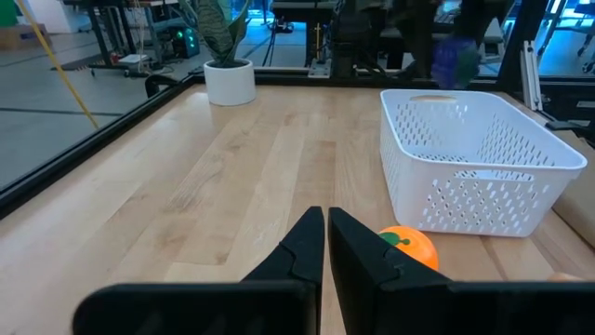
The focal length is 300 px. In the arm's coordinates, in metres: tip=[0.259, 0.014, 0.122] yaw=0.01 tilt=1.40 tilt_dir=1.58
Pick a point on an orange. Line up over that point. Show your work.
Orange: pixel (405, 237)
Spot straight below the gripper: below the image
Error right in the image: about 0.070 m
Error up in the image: about 0.089 m
Image right, in the arm's axes = (cos(yaw), sin(yaw)) = (cos(0.01), sin(0.01)) = (1.000, 0.010)
Image up, in the arm's axes = (-sin(yaw), cos(yaw)) = (-0.010, 1.000)
Move = error right * image right + error up * image up = 0.070 * (1.000, 0.010) + 0.089 * (-0.010, 1.000) = (0.069, 0.090) m
Goal = tip + move = (0.259, 0.014) + (0.069, 0.090) = (0.328, 0.104) m
Distance to move = sqrt(0.069^2 + 0.090^2) = 0.113 m
Lined up to begin with (within 0.02 m)? 0.113 >= 0.02, so no
